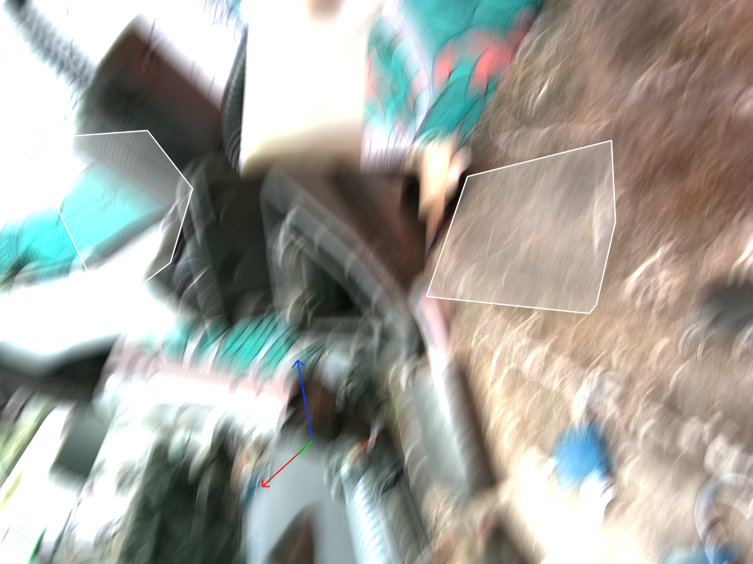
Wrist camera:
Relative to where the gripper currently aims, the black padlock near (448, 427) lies 1 cm to the right and 3 cm up.
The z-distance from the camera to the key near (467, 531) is 10 cm.
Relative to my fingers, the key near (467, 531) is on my right.
